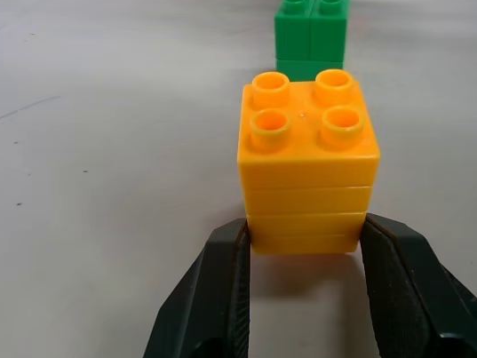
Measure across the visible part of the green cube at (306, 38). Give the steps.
True size ≈ 3.2 cm
Edges: (274, 38), (345, 38)
Size in the image = 345 − 274 = 71 px
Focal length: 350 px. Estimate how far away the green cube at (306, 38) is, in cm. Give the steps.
Distance = focal length × true size / size in the image = 350 × 3.2 / 71 = 15.8 cm
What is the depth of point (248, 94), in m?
0.09
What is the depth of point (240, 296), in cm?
7.0
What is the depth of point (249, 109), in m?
0.09
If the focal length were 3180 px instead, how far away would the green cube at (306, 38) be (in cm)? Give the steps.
Distance = focal length × true size / size in the image = 3180 × 3.2 / 71 = 143.3 cm
